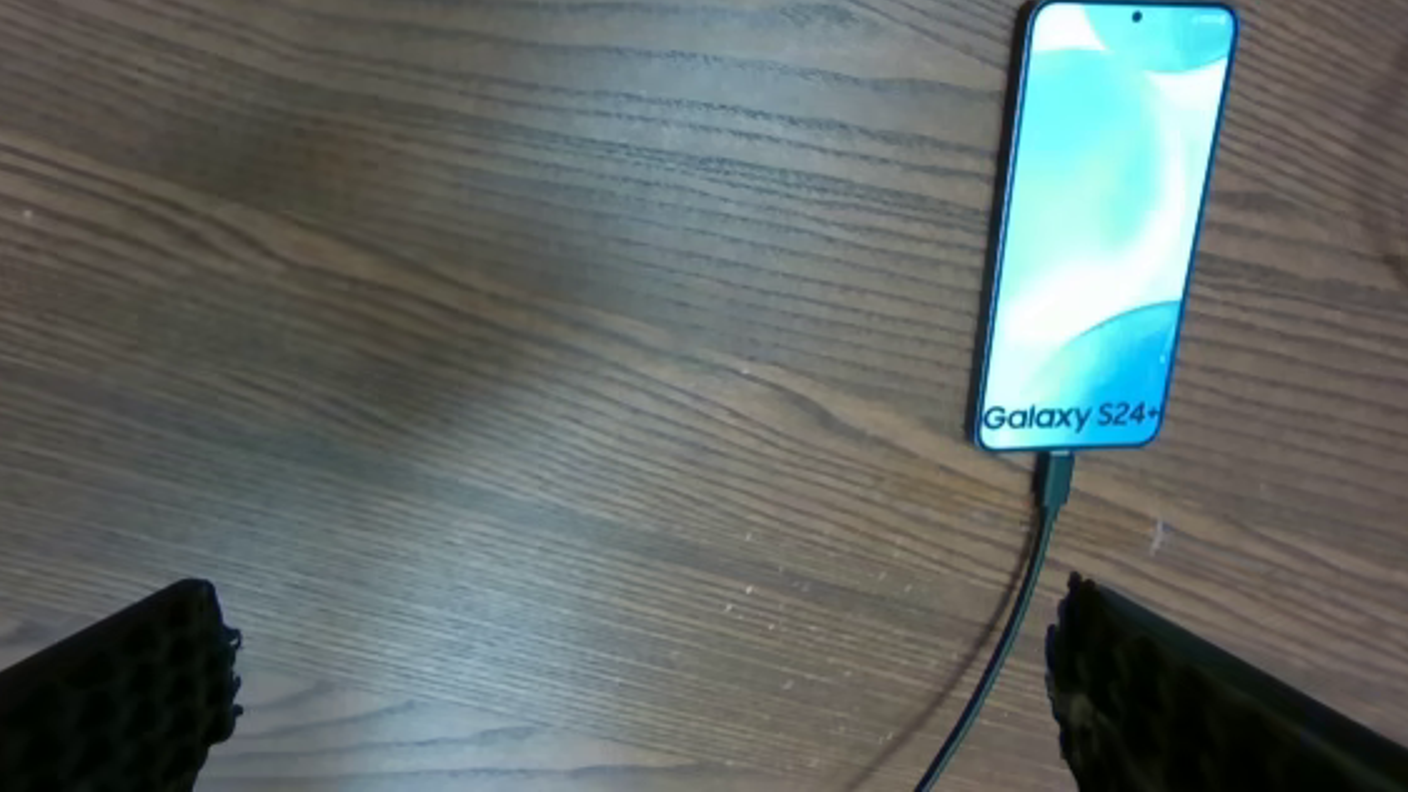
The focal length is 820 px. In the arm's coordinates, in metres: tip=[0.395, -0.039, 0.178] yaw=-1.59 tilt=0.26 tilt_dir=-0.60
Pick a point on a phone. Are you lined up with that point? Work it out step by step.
Phone: pixel (1123, 76)
Spot straight below the gripper: (538, 312)
Offset right in the image ≈ 0.194 m
Offset up in the image ≈ 0.081 m
Image right, in the arm's axes = (cos(yaw), sin(yaw)) = (cos(-1.59), sin(-1.59)) = (-0.019, -1.000)
Image up, in the arm's axes = (-sin(yaw), cos(yaw)) = (1.000, -0.019)
Move = offset right × image right + offset up × image up = 0.194 × (-0.019, -1.000) + 0.081 × (1.000, -0.019) = (0.077, -0.196) m
Goal = tip + move = (0.395, -0.039) + (0.077, -0.196) = (0.472, -0.235) m
Length of the move = √(0.077² + (-0.196)²) = 0.211 m
Lined up (within 0.02 m)? 0.211 ≥ 0.02, so no
